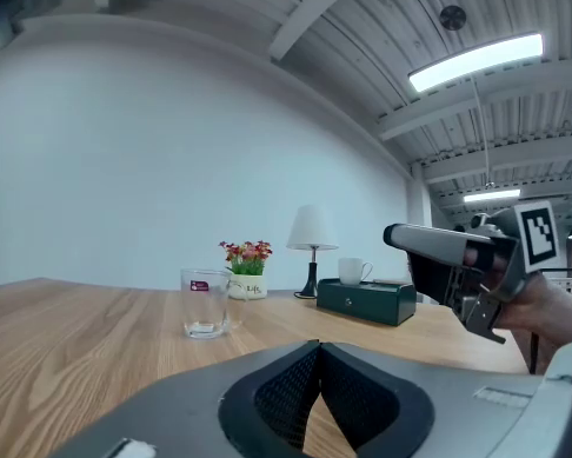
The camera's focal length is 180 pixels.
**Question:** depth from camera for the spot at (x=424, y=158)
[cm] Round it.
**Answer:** 285 cm.

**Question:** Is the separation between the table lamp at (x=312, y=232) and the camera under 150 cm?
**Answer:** Yes.

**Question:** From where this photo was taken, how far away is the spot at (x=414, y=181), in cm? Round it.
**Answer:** 286 cm.

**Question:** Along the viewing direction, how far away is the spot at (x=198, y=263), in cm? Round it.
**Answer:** 106 cm.

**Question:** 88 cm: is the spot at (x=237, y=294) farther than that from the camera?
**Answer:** No.

